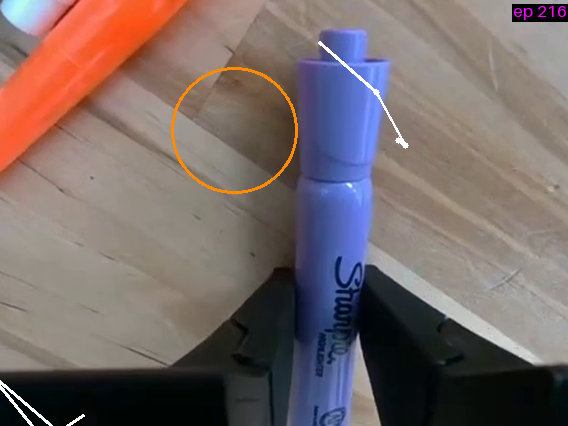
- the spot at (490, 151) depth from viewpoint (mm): 76
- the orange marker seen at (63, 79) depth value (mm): 69
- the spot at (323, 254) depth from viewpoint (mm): 81
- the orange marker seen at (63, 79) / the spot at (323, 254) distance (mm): 57
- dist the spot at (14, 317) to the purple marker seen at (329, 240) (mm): 79
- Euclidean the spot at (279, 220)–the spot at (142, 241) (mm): 30
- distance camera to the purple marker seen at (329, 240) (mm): 79
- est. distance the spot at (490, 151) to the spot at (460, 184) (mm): 8
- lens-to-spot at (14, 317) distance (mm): 97
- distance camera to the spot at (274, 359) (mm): 64
